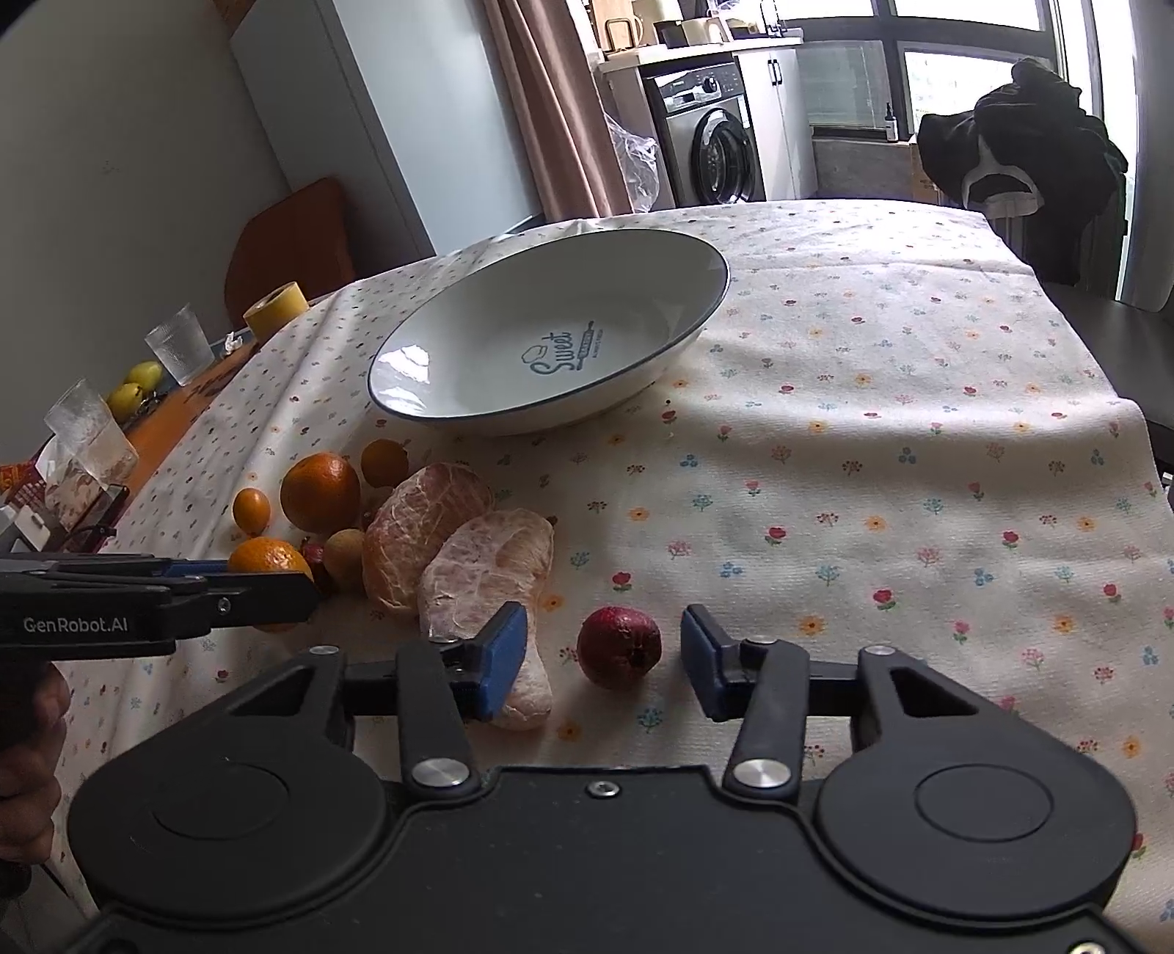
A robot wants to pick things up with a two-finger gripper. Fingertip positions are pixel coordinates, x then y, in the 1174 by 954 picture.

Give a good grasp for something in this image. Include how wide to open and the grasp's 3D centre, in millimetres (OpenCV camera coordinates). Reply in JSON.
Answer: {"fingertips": [[554, 641], [701, 672]], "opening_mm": 49, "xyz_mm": [7, 53, 161]}

